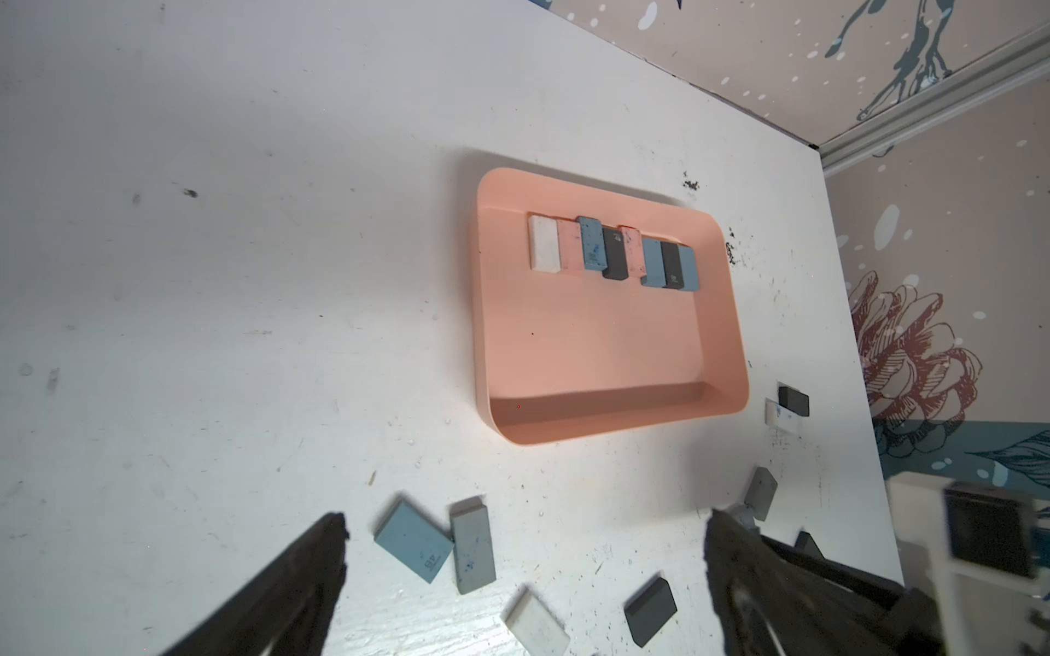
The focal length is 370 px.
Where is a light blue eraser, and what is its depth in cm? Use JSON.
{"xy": [413, 539], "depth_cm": 22.6}
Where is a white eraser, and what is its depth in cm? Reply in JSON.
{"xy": [536, 625], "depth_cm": 25.0}
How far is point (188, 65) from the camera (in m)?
0.228
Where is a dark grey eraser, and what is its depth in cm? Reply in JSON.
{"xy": [651, 610], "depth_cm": 29.4}
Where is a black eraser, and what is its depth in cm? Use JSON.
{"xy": [793, 399], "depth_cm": 43.8}
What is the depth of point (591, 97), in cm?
38.9
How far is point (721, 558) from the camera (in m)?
0.088
